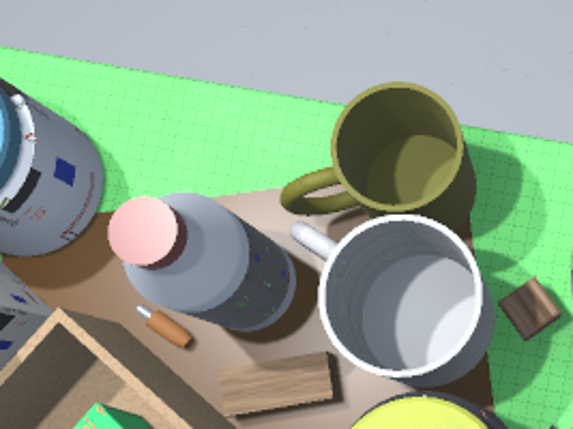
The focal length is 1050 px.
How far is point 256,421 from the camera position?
0.602 meters

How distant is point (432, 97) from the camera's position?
52.4cm

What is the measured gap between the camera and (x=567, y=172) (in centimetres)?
58.7

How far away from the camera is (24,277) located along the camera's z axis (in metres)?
0.654

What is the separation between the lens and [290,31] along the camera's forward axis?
4.659ft

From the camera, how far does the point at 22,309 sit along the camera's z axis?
601mm

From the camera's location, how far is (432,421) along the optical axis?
17.80 inches
